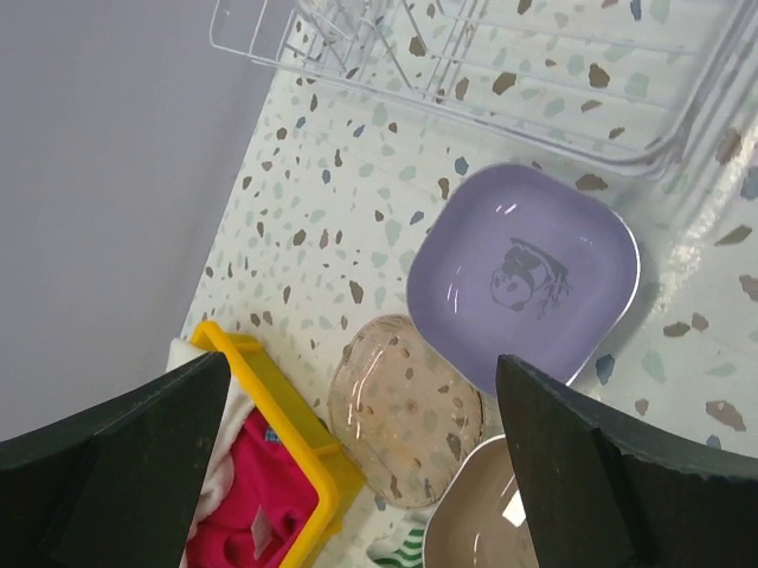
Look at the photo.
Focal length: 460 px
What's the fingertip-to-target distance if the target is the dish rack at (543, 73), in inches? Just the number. 11.6
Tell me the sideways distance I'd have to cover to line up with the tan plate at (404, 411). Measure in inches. 0.9 to the right
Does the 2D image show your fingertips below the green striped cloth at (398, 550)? no
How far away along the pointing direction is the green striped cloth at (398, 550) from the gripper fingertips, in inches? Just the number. 0.4
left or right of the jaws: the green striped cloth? right
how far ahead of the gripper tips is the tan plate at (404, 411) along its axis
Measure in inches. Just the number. 4.0
